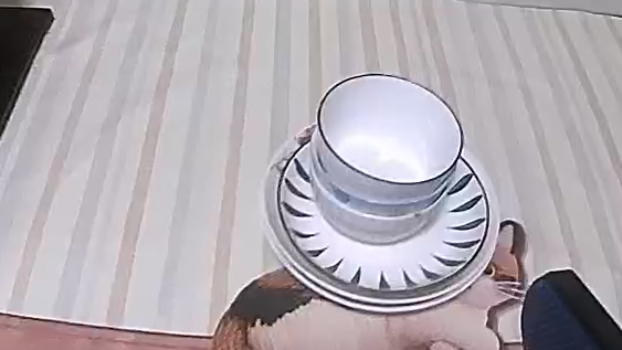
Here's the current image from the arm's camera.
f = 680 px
What does the small white bowl at column 388, row 142 measure across? 0.109 meters.
Checking: how far is the small white bowl at column 388, row 142 from my camera right now? 0.520 meters.
